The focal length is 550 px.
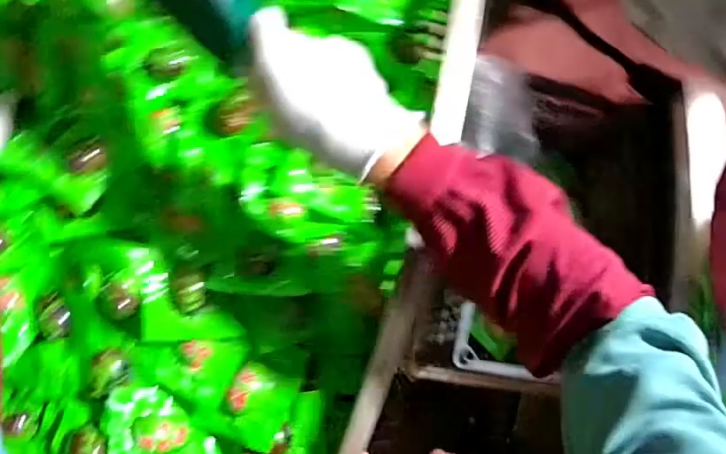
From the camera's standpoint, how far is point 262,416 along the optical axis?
43.6cm

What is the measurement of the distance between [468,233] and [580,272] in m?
0.081

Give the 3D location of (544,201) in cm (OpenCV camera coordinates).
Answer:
(11.9, -1.3, 34.1)

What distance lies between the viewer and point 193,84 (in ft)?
1.820

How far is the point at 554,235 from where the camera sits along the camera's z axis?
1.094 ft

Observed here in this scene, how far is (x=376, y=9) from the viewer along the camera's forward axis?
0.566 meters

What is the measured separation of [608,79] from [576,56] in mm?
62

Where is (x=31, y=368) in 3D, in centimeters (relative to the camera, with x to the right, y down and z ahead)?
(-28.8, 14.1, 41.5)

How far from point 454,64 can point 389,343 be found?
258mm

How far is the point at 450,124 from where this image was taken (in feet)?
1.566

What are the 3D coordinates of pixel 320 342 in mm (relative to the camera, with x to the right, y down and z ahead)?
(-35, 103, 478)

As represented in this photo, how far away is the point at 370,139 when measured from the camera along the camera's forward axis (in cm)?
33.8

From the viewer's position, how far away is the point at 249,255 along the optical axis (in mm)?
462

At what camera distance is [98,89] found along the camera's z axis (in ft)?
1.656

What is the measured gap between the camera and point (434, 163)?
337 millimetres
